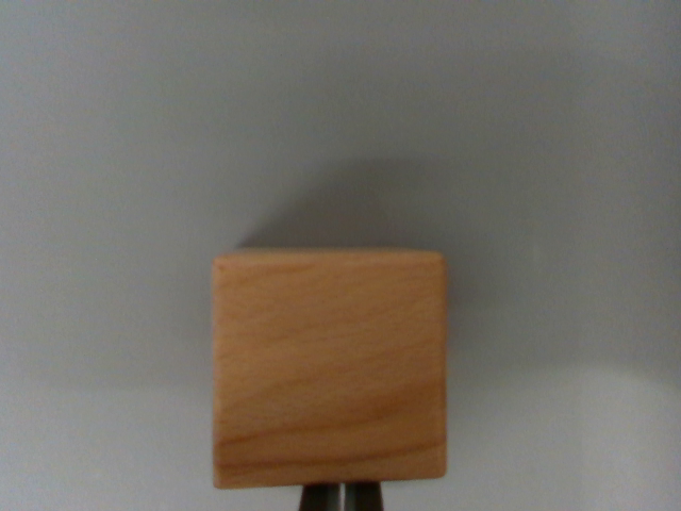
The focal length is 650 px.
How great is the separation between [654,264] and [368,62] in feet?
0.294

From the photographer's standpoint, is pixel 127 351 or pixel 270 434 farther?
pixel 127 351

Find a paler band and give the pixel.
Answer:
[564, 447]

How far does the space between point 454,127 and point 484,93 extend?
0.037 feet

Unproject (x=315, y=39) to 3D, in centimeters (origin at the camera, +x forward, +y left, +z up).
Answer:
(15.7, 0.7, 5.4)

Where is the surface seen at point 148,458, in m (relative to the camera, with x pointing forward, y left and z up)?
(0.160, 0.048, -0.048)

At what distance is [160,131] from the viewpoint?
155mm

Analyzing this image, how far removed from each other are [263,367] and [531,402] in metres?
0.085

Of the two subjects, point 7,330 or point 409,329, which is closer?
point 409,329

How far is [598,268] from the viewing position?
16.8cm

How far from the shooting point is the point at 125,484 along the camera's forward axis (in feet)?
0.525

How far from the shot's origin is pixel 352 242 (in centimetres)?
16.1

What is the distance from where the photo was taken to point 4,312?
0.154 metres

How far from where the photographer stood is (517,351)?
0.168 m

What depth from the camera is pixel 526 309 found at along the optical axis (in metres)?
0.167

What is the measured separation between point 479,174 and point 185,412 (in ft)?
0.308

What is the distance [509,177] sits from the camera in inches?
6.46

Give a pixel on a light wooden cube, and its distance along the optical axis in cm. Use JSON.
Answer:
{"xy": [329, 366], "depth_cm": 11.5}
